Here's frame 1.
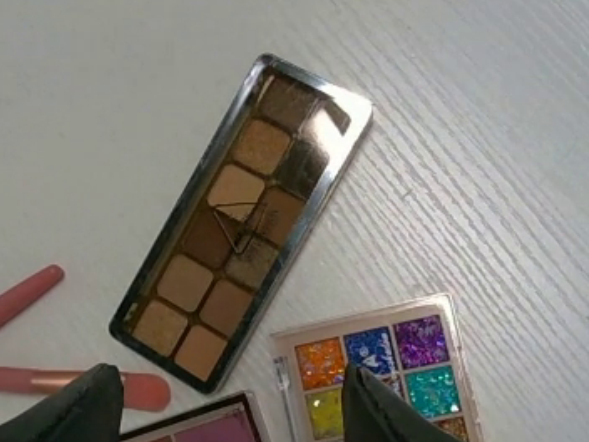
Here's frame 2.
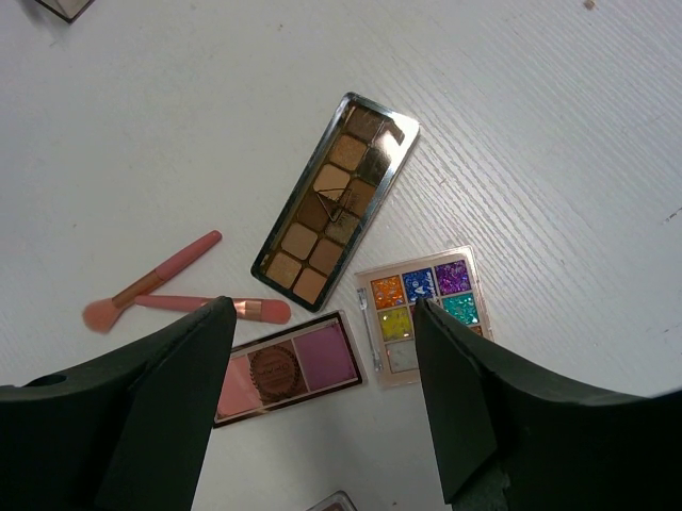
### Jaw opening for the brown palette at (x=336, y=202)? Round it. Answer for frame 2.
5 centimeters

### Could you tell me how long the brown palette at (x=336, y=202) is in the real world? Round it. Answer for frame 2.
13 centimeters

